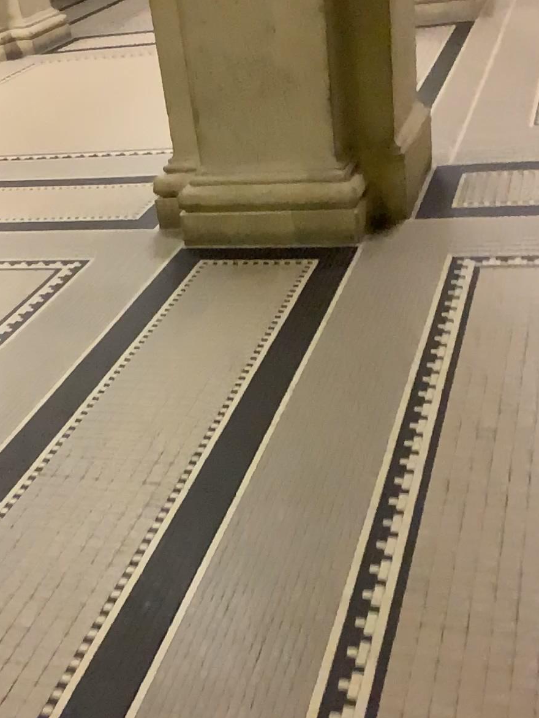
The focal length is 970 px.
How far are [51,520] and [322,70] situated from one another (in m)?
1.93

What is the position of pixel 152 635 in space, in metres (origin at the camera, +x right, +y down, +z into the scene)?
(-0.23, 0.55, 1.90)

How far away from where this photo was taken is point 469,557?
202cm

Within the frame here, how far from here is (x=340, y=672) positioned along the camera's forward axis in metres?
1.77

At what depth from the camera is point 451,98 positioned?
16.8ft

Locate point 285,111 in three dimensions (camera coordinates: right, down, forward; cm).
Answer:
(6, -89, 355)

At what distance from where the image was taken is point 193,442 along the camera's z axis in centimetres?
252

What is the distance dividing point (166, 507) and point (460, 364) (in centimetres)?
95

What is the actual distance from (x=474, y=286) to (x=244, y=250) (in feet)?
3.04

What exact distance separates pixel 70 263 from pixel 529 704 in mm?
2645

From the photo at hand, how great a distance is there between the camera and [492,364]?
8.88 feet

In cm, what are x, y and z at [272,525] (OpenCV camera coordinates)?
(1, 37, 217)

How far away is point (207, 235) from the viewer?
12.3ft

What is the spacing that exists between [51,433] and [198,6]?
67.9 inches

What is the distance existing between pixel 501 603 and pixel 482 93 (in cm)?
377

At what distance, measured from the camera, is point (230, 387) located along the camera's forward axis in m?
2.76

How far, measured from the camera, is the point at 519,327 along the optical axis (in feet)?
9.43

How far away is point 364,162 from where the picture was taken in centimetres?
370
